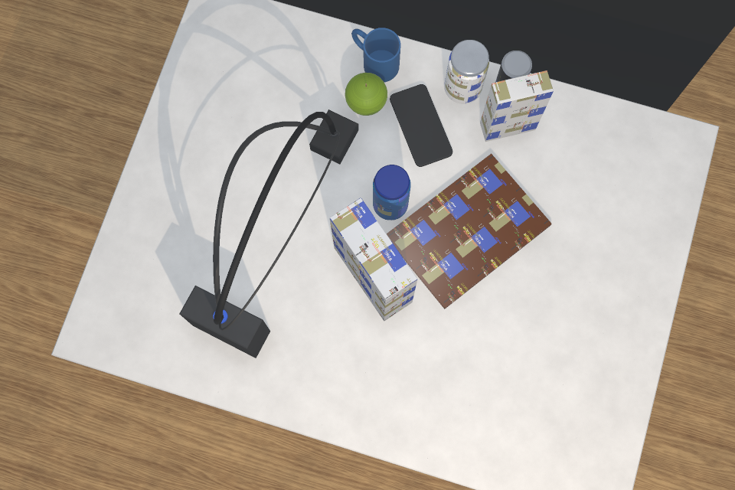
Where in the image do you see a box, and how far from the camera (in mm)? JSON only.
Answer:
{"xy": [373, 259], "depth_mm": 1518}

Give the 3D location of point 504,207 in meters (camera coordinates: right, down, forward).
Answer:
(0.248, -0.067, 1.742)

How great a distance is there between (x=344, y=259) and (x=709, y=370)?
3.701 feet

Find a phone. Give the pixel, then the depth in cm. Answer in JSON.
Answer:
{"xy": [421, 125], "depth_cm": 178.4}

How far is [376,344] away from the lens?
1.696 metres

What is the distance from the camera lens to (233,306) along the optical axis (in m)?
1.581

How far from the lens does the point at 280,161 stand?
4.871 ft

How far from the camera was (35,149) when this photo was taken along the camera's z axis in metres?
2.488

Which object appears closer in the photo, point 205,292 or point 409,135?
point 205,292

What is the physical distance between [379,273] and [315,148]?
34.4 centimetres

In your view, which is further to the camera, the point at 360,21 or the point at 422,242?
the point at 360,21

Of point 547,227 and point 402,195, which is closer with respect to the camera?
point 402,195

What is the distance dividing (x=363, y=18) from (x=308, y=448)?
1068 millimetres

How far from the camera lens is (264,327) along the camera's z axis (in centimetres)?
162.6

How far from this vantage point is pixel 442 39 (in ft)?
7.871

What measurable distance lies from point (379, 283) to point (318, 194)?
1.029ft

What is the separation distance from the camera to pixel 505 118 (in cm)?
168.3

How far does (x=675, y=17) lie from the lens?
1988 millimetres

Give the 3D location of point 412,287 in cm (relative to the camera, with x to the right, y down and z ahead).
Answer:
(7.2, 6.8, 155.6)
